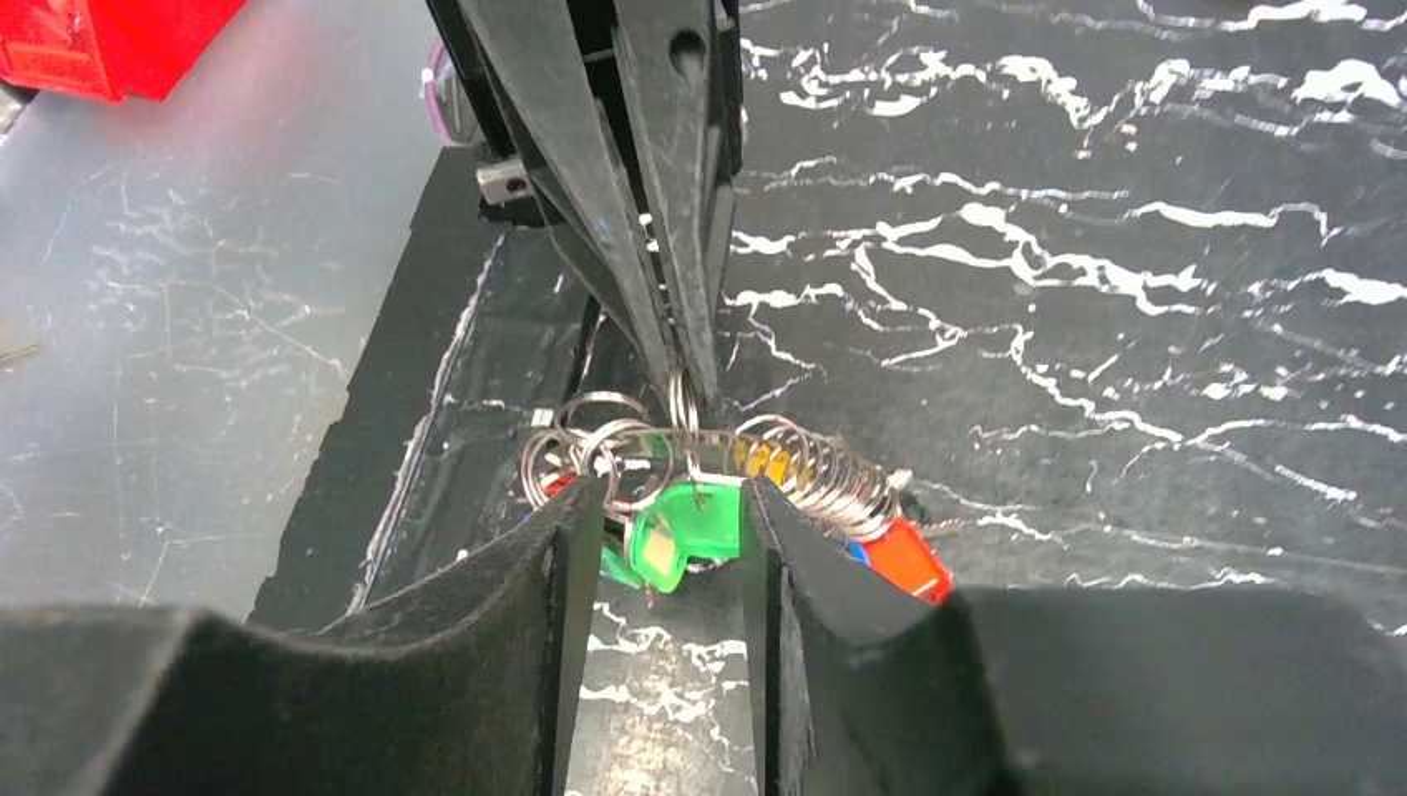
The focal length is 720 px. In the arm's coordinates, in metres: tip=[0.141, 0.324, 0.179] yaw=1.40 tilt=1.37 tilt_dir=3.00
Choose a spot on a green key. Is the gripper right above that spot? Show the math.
Green key: at (686, 526)
Spot straight below the gripper: (691, 535)
Gap right in the image: about -0.001 m
Gap up in the image: about 0.003 m
Image right, in the arm's axes = (cos(yaw), sin(yaw)) = (cos(1.40), sin(1.40)) = (0.170, 0.985)
Image up, in the arm's axes = (-sin(yaw), cos(yaw)) = (-0.985, 0.170)
Move = gap right * image right + gap up * image up = -0.001 * (0.170, 0.985) + 0.003 * (-0.985, 0.170) = (-0.003, 0.000) m
Goal = tip + move = (0.141, 0.324) + (-0.003, 0.000) = (0.138, 0.324) m
Length of the move = sqrt((-0.003)^2 + 0.000^2) = 0.003 m
Lined up (within 0.02 m)? 0.003 < 0.02, so yes
